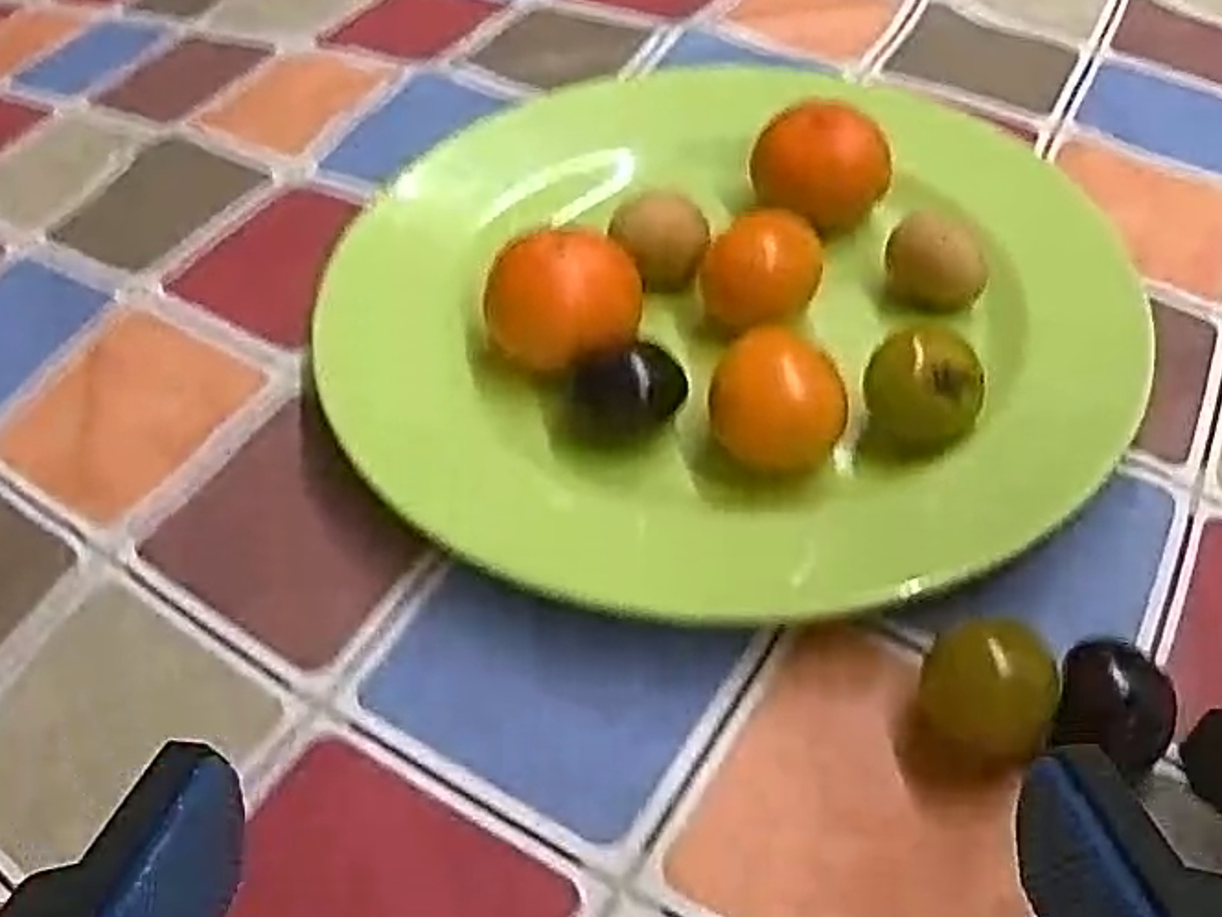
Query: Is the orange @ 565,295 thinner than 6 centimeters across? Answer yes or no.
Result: yes
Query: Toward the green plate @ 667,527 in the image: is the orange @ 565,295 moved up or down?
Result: down
